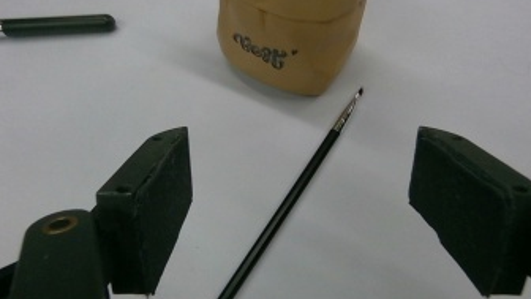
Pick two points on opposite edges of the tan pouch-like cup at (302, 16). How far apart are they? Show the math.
Physical size: about 7.3 cm
Opposite edges: (220, 16), (361, 16)
Size in the image = 361 - 220 = 141 px
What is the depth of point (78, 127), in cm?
19.7
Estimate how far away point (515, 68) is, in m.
0.214
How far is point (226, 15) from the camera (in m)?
0.181
